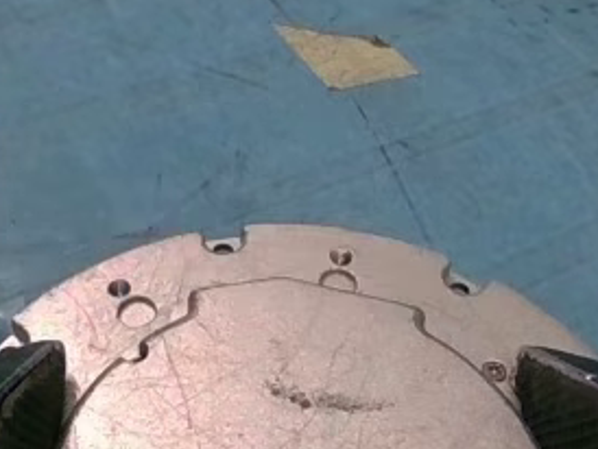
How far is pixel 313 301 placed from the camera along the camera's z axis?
10.7 cm

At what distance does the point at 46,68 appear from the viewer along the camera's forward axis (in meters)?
0.195

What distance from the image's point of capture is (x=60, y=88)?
7.55 inches

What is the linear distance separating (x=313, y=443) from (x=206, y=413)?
0.012 meters

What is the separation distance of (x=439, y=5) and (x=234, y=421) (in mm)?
167

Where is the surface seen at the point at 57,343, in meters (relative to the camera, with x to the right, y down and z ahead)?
(-0.029, 0.014, 0.099)

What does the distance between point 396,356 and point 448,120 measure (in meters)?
0.111

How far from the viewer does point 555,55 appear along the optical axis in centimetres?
22.6

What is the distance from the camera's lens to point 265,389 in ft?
0.317

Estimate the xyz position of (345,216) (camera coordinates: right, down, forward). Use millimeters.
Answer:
(9, -1, 180)

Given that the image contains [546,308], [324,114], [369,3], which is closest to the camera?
[546,308]

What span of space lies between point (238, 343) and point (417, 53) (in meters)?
0.135

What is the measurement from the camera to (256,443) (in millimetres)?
91

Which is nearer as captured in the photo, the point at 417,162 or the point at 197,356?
the point at 197,356

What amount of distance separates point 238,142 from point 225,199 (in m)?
0.017

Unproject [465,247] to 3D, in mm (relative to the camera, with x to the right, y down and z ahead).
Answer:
(33, 5, 180)

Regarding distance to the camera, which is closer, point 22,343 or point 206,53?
point 22,343

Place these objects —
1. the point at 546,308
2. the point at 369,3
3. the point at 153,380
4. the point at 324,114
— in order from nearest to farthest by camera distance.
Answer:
the point at 153,380 < the point at 546,308 < the point at 324,114 < the point at 369,3

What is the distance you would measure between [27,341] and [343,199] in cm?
9.1

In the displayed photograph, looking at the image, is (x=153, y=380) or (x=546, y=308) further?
(x=546, y=308)

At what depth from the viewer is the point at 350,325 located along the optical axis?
0.104 m

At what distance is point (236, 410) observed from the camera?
9.4 cm

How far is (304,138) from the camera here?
0.193 m
